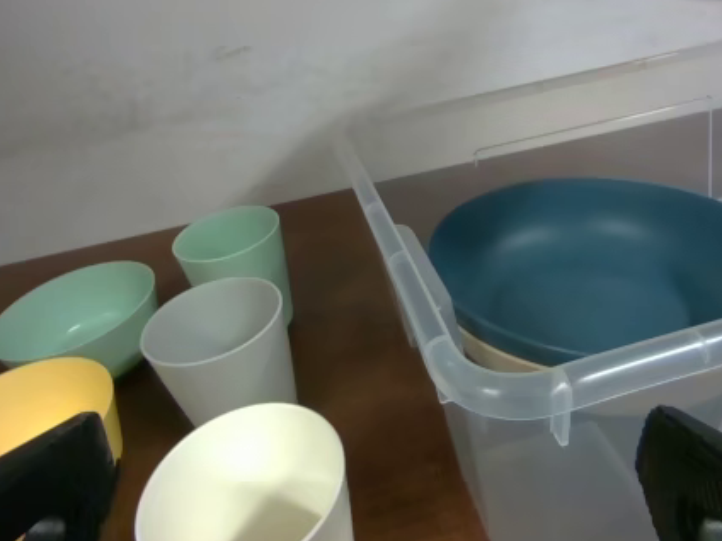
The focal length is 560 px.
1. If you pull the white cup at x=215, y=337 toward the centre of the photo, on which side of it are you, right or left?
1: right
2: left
1: right
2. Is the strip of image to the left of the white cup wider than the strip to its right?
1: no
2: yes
1: no
